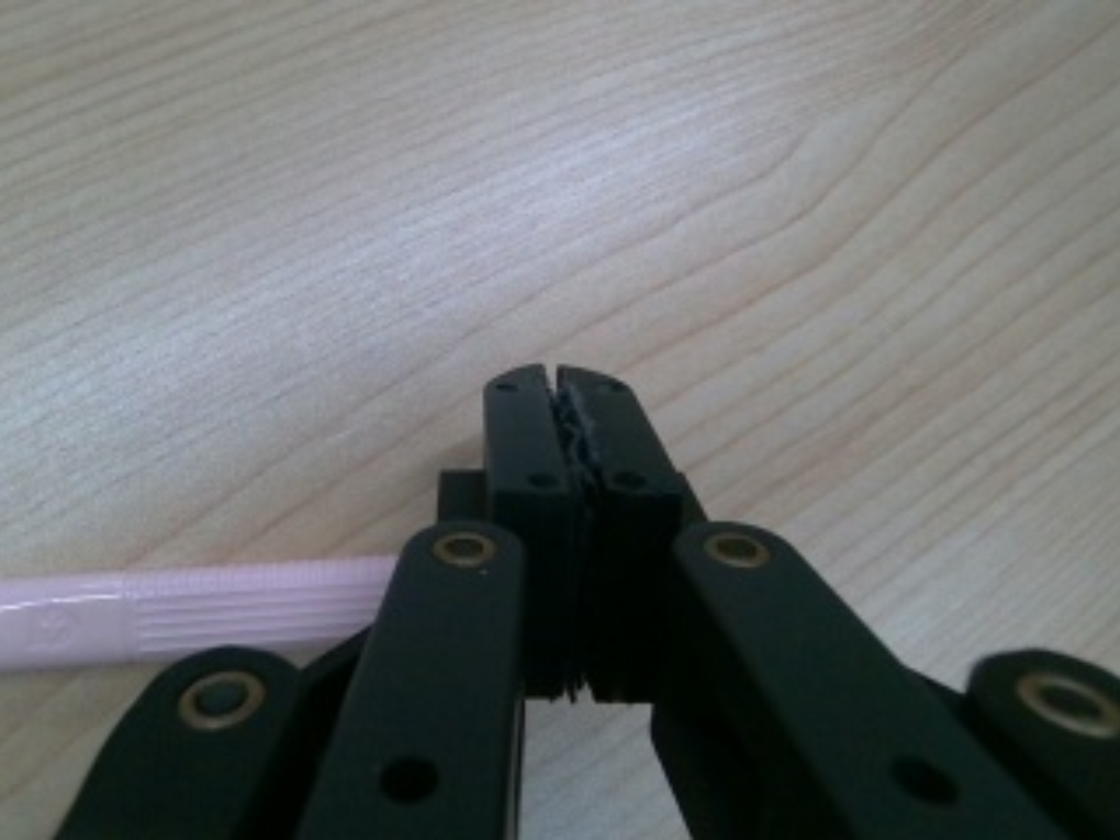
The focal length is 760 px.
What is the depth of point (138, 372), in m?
0.112
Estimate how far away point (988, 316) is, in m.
0.142
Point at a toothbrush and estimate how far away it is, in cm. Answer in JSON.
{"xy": [124, 617], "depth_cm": 10.8}
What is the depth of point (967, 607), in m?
0.135
